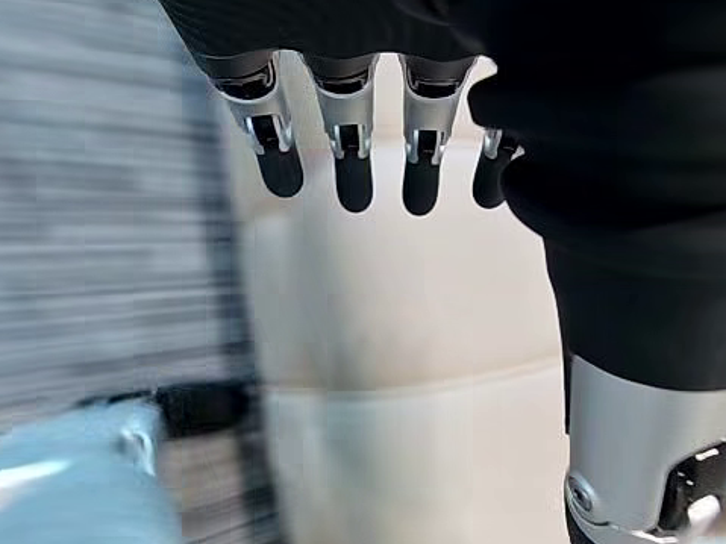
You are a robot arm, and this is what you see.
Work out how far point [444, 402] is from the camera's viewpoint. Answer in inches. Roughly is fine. ~13 in
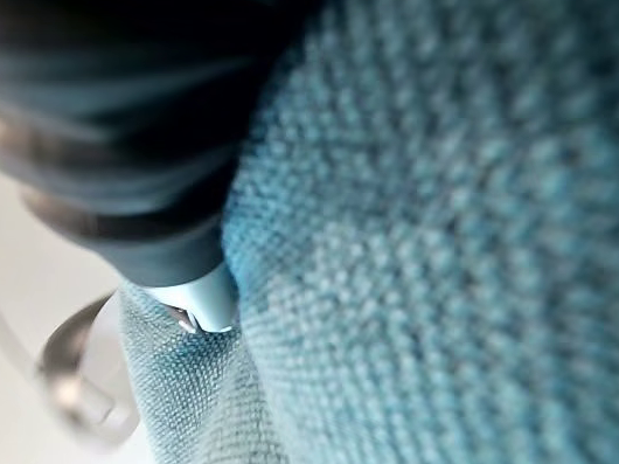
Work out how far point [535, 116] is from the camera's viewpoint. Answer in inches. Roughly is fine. ~2 in
